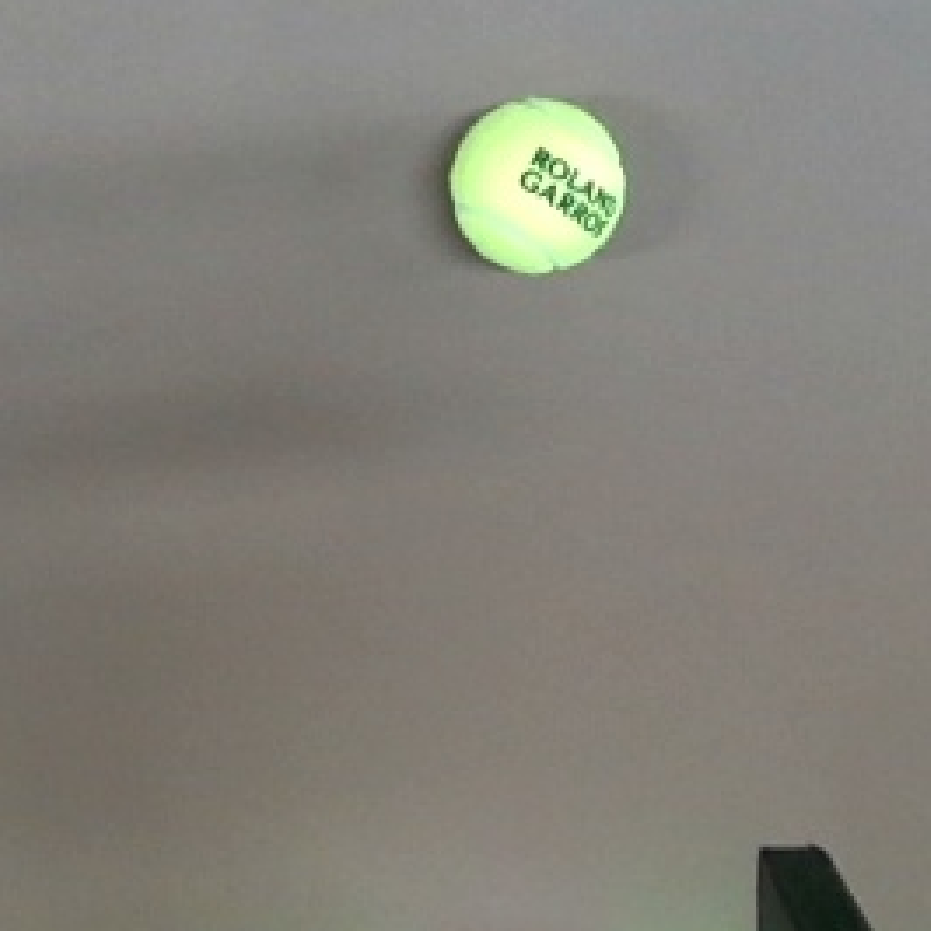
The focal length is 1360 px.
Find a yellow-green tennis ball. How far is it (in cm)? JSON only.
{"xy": [537, 183], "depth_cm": 51.4}
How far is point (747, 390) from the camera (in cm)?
60.1
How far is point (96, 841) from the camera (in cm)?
68.0
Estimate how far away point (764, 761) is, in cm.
66.4
